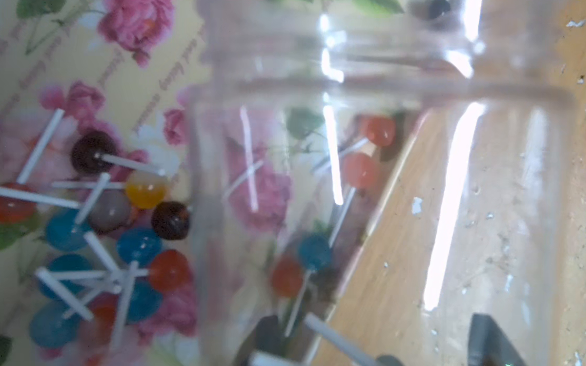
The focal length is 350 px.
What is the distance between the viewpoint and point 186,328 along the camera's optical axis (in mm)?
161

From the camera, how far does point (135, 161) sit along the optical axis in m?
0.160

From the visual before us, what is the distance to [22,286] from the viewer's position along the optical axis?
16.4 centimetres

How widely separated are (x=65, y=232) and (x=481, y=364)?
15.5 cm

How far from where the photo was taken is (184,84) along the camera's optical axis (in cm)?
15.8

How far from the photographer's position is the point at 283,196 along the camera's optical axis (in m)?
0.157

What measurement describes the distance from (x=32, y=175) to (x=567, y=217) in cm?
23.5

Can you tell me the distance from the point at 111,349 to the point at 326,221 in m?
0.093

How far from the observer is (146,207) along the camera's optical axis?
0.525ft

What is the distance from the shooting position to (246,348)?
153mm

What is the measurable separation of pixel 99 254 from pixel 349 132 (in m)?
0.109

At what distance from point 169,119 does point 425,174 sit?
113mm

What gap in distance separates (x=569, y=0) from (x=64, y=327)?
0.265m

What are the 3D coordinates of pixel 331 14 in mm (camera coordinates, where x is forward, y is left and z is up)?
(152, -18, 71)

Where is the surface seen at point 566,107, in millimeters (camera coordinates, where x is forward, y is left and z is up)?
(153, -139, 35)

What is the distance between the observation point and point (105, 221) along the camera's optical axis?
161 millimetres

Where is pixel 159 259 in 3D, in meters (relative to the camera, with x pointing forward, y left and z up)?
(0.160, 0.050, -0.027)

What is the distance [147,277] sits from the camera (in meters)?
0.161
